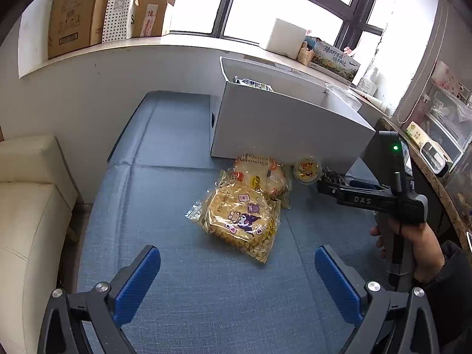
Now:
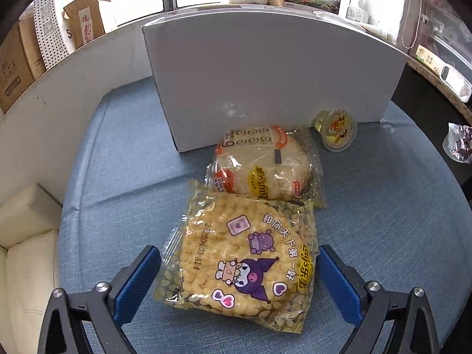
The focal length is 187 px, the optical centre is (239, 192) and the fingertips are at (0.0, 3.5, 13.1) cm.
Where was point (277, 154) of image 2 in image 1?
[268, 172]
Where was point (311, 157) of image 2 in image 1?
[287, 180]
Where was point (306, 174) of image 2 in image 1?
[281, 187]
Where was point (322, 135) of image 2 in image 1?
[296, 171]
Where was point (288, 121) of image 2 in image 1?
[279, 157]
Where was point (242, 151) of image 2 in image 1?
[250, 166]
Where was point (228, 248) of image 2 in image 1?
[236, 206]
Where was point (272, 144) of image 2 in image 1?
[267, 167]
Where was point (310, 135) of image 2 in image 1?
[290, 169]
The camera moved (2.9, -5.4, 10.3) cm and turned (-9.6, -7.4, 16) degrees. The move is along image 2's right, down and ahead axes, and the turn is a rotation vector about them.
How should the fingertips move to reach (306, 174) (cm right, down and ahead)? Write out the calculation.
In image 1: (281, 187)
Lens distortion: small
Corrected for the turn = (281, 187) rotated by (9.6, 7.4, -16) degrees = (301, 139)
Shift in y = 139 − 174 = -35 px
Pixels from centre = 139 − 192 = -53 px
Depth = (focal length × move down − pixels from centre × move ahead) / shift = (187 × (-5.4) − (-53) × 10.3) / (-35) = (-1009.8 − (-545.9)) / (-35) = -463.9 / (-35) = 13.3 cm
Right of the camera = (x − centre x) × depth / focal length = (306 − 239) × 13.3 / 187 = 4.8 cm
Down from the camera = (y − centre y) × depth / focal length = (174 − 192) × 13.3 / 187 = -1.3 cm
Offset = (right, down, depth) − fingertips = (4.8, -1.3, 13.3) − (0.0, 3.5, 13.1) = (4.8, -4.8, 0.2) cm
Between the fingers? no
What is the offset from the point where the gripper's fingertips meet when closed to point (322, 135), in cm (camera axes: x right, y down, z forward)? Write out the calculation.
In image 1: (296, 171)
Lens distortion: too large to triangulate
Depth by eye ≈ 15.9 cm
Right of the camera ≈ 7.9 cm
Down from the camera ≈ -5.4 cm
Offset = (right, down, depth) − fingertips = (7.9, -5.4, 15.9) − (0.0, 3.5, 13.1) = (7.9, -8.9, 2.8) cm
Between the fingers? no
